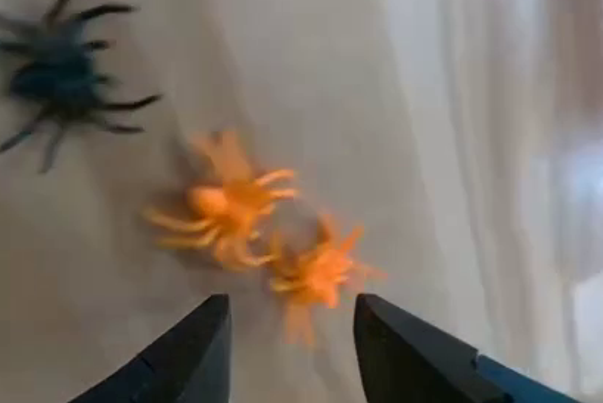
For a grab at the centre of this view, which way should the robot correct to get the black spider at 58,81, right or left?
left
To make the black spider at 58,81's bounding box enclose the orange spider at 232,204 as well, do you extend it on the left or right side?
right
